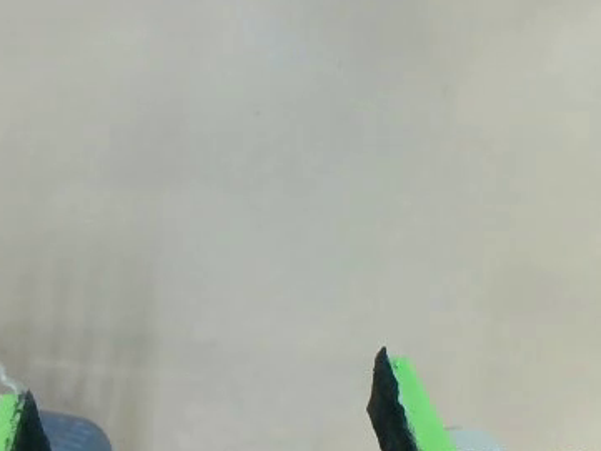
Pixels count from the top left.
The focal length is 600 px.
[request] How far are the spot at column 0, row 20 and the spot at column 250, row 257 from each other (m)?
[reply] 0.189 m.
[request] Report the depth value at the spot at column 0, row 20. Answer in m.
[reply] 0.291 m.
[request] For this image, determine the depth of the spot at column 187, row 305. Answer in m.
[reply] 0.294 m.
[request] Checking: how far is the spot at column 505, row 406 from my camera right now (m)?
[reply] 0.307 m.
